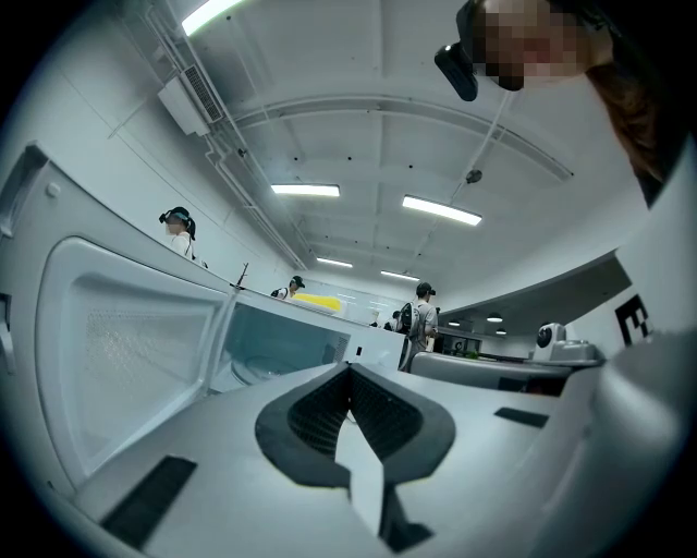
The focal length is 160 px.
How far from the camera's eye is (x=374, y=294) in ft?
16.851

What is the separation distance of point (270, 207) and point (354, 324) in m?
4.134

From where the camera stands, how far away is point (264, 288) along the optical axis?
4.580 metres

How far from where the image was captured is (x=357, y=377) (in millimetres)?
94

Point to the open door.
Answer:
[131,350]

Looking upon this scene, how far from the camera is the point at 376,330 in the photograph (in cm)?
37.5

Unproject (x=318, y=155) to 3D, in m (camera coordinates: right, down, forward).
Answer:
(-0.535, -2.176, 2.452)

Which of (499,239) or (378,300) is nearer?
(499,239)

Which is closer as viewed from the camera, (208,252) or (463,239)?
(208,252)

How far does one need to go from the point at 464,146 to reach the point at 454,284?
12.235 feet

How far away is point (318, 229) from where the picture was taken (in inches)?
181.36

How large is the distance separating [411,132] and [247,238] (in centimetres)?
403.3

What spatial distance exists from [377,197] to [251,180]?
8.601ft

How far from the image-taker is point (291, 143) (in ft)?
7.419

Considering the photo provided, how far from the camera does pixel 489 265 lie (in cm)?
332.3

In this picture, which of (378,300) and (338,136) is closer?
(338,136)

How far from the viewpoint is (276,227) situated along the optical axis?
3.970 metres

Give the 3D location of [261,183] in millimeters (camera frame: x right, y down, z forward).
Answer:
(-1788, -1967, 2861)
